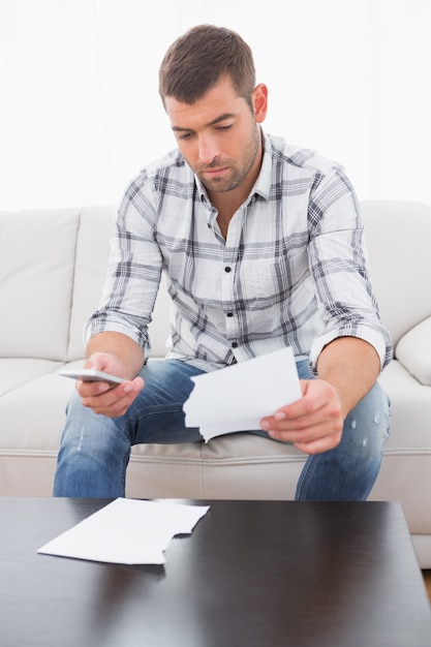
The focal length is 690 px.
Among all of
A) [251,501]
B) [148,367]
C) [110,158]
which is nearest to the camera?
[251,501]

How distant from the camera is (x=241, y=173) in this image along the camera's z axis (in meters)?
1.37

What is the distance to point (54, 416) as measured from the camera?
155 cm

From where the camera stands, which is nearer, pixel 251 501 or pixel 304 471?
pixel 251 501

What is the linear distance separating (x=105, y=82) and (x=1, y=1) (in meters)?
0.57

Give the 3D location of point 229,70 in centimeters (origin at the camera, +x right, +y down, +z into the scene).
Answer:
(3, -48, 131)

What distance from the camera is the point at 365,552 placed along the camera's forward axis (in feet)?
2.59

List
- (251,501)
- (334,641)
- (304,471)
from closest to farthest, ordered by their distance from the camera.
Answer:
(334,641), (251,501), (304,471)

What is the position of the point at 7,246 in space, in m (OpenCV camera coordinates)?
(-0.68, -0.25, 2.27)

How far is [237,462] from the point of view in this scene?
1.41 metres

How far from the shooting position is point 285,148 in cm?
152

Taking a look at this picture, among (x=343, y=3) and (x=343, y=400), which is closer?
(x=343, y=400)

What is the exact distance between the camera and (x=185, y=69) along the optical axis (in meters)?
1.29

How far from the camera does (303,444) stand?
3.17 feet

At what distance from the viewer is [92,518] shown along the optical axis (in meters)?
0.92

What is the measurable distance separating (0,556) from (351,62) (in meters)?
2.23

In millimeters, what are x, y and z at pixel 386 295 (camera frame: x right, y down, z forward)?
(476, -79, 1937)

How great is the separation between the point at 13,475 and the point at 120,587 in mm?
896

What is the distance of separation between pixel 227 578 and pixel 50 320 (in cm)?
151

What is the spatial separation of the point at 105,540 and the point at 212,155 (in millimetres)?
754

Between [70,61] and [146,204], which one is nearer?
[146,204]

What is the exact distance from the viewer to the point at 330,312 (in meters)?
1.29

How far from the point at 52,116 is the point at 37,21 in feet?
1.23
